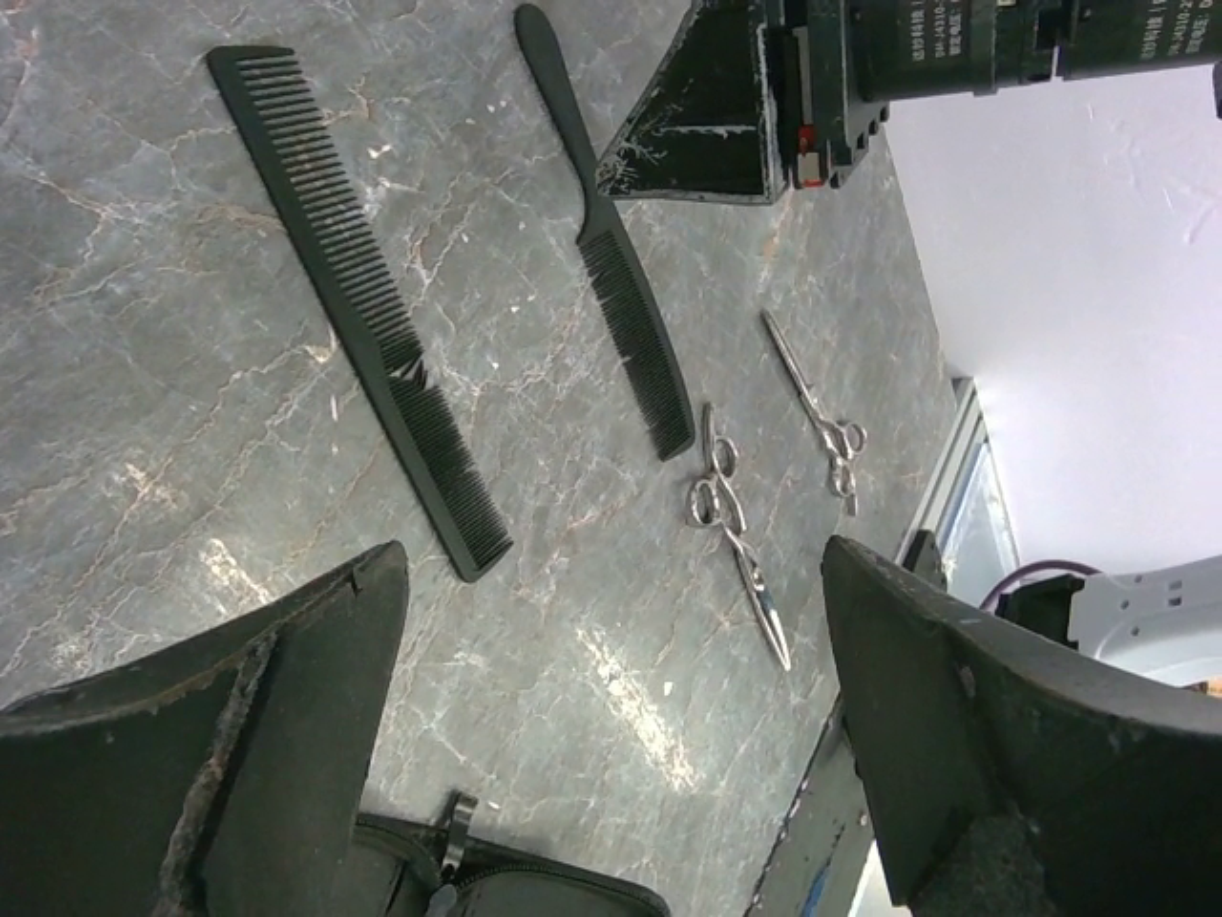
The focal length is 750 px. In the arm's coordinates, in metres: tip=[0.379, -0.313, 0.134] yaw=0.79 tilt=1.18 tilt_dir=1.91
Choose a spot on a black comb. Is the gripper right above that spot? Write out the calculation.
Black comb: pixel (260, 81)
Going straight down, the gripper lands at: (325, 549)
Error right in the image ≈ -0.030 m
Error up in the image ≈ 0.139 m
Image right, in the arm's axes = (cos(yaw), sin(yaw)) = (cos(0.79), sin(0.79)) = (0.704, 0.710)
Image up, in the arm's axes = (-sin(yaw), cos(yaw)) = (-0.710, 0.704)
Move = error right · image right + error up · image up = -0.030 · (0.704, 0.710) + 0.139 · (-0.710, 0.704) = (-0.120, 0.077) m
New position = tip + move = (0.379, -0.313) + (-0.120, 0.077) = (0.259, -0.236) m
Distance to move = √((-0.120)² + 0.077²) = 0.143 m
Lined up (within 0.02 m)? 0.143 ≥ 0.02, so no
